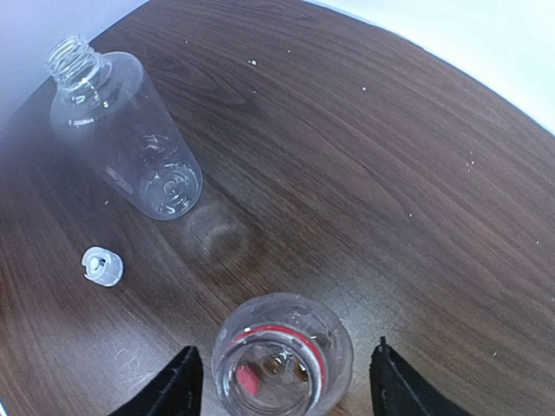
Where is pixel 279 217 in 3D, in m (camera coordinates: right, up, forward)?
(-0.002, -0.009, 0.250)

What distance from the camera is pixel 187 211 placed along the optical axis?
0.258m

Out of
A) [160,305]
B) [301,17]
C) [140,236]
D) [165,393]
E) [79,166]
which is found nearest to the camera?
[165,393]

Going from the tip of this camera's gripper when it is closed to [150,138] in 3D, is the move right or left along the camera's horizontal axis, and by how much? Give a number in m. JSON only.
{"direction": "left", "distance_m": 0.085}

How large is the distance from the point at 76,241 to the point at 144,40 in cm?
33.6

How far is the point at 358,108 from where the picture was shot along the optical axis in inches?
11.55

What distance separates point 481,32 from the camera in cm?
27.2

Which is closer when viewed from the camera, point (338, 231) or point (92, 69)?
point (92, 69)

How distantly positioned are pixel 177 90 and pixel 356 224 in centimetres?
26.1

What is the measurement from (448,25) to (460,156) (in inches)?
7.82

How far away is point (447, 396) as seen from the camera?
6.94 inches

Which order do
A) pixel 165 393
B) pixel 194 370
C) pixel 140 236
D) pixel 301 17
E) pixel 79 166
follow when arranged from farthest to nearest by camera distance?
1. pixel 301 17
2. pixel 79 166
3. pixel 140 236
4. pixel 194 370
5. pixel 165 393

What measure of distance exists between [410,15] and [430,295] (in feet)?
1.205

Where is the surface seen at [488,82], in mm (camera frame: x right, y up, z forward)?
(281, 168, 307)

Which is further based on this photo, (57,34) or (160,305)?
(57,34)

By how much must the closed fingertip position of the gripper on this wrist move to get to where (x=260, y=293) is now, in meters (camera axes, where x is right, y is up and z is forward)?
(-0.018, -0.014, 0.132)

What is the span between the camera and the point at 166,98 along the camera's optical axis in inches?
12.70

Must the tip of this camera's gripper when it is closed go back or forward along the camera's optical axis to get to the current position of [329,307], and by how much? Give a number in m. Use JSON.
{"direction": "forward", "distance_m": 0.124}

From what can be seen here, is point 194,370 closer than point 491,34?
Yes

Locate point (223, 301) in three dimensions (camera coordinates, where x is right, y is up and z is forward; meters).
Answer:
(-0.047, -0.076, 0.224)

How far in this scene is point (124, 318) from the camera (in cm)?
22.1

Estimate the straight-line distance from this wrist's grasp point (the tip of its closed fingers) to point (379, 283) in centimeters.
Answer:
15.0

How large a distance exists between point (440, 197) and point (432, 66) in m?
0.195

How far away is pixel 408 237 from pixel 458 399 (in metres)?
0.149

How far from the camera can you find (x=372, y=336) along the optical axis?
0.204 metres

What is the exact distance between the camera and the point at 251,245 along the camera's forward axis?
0.791 feet

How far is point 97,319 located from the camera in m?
0.220
